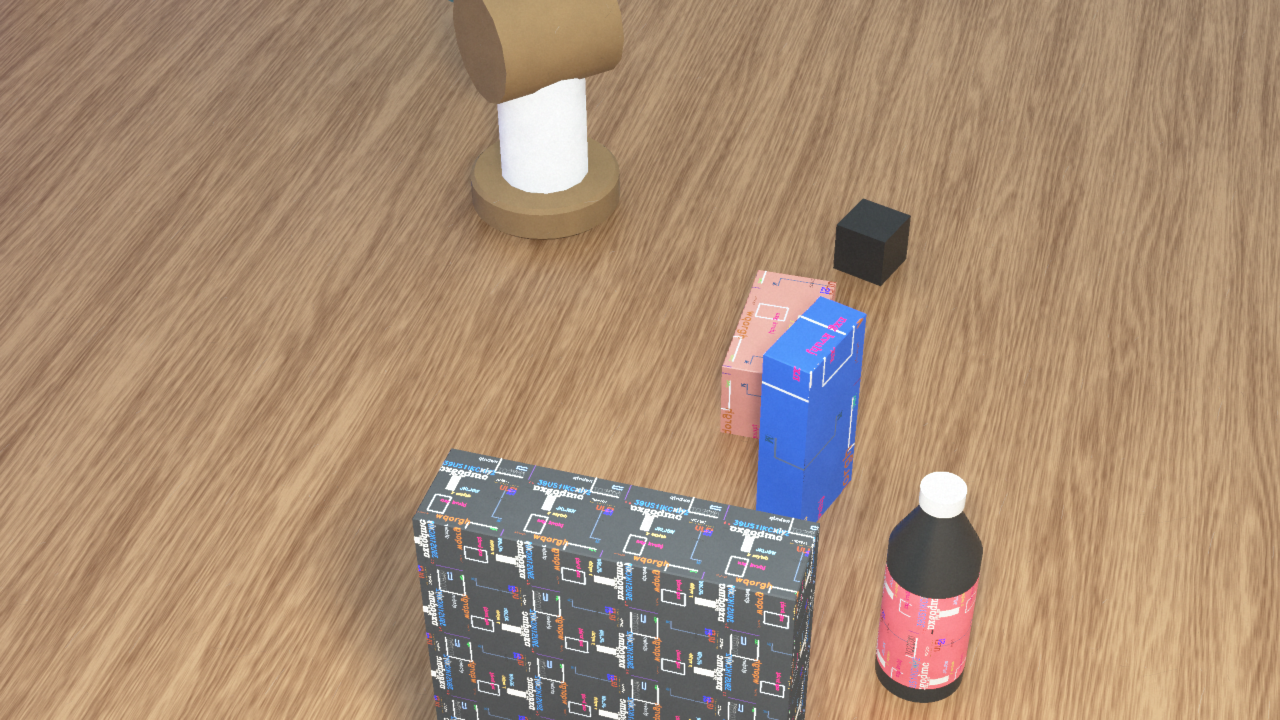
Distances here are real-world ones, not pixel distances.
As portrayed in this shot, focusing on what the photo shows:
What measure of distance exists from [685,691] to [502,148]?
2.626ft

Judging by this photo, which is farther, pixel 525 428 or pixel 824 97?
pixel 824 97

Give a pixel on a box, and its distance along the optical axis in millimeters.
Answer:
(810,411), 1314 millimeters

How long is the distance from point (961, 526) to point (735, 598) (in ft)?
0.97

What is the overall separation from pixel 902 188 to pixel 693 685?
0.86 m

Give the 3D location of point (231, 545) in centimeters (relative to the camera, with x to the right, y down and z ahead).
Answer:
(-31.4, 14.3, 140.0)

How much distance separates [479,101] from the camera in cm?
188.5

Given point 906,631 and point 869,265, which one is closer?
point 906,631

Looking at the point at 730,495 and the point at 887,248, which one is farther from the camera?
the point at 887,248

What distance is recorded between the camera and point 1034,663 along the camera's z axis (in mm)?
1304

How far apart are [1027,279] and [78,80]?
100.9cm

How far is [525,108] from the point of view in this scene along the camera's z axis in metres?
1.64

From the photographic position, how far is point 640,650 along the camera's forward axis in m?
1.00

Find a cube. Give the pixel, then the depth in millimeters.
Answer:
[871,242], 1619 millimeters

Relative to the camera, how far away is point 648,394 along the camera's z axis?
1531 mm

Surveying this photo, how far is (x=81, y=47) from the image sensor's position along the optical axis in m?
1.98

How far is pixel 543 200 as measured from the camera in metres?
1.69

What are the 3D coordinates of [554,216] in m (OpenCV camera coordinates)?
(-0.079, -0.132, 1.679)

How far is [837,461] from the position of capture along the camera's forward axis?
140.3 cm
